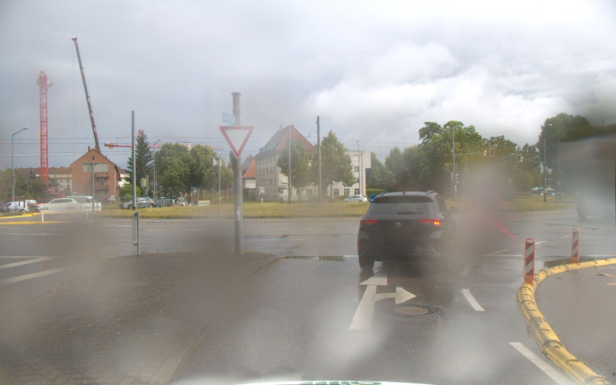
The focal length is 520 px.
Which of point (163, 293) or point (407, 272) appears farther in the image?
point (407, 272)

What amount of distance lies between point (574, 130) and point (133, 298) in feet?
26.7

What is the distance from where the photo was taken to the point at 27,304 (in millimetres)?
7724

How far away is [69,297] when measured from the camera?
7.43 m

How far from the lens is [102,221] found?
98.2ft

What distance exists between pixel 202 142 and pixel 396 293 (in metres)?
6.35

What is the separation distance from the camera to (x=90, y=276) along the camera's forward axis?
929cm

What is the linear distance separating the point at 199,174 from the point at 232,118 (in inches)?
58.8

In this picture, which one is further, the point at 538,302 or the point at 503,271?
the point at 503,271

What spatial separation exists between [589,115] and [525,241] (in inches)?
120

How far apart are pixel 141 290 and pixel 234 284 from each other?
54.9 inches

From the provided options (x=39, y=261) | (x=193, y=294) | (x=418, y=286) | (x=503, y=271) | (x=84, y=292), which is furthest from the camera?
(x=39, y=261)

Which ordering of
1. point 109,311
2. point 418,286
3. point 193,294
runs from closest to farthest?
1. point 109,311
2. point 193,294
3. point 418,286

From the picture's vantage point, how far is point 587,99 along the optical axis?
9425 mm

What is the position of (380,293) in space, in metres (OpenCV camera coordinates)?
(1.05, 1.53, 8.02)

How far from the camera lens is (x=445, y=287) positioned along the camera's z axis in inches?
368

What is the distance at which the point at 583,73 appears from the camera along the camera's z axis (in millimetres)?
9472

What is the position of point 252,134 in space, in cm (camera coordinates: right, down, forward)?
(-142, -122, 1211)

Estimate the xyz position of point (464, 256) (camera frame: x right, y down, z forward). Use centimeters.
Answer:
(262, 111, 893)

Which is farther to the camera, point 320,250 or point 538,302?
point 320,250

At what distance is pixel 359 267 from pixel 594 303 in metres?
4.03

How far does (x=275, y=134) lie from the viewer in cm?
1212

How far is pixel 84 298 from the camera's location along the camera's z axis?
721 cm
